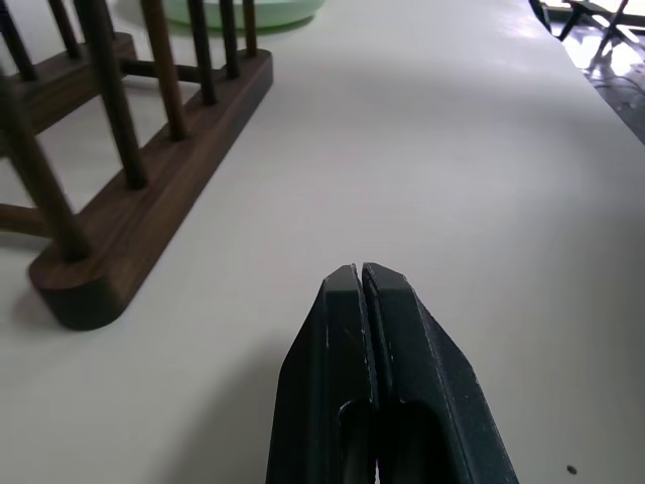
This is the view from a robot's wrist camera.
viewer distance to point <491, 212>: 17.8 centimetres
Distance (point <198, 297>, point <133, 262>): 2.3 centimetres
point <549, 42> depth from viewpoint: 38.5 centimetres
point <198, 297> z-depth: 13.4 centimetres
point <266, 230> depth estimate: 16.1 centimetres
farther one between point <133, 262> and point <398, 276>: point <133, 262>
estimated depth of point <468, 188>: 19.1 centimetres
